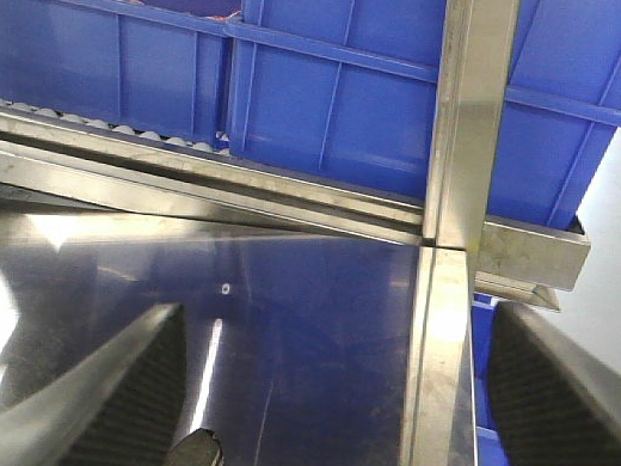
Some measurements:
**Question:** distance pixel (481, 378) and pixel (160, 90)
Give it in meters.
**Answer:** 0.729 m

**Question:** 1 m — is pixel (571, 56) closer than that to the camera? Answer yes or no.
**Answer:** yes

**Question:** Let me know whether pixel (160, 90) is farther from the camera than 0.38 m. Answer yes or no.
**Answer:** yes

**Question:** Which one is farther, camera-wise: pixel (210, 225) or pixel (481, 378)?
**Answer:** pixel (210, 225)

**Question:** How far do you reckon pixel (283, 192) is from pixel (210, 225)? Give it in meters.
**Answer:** 0.095 m

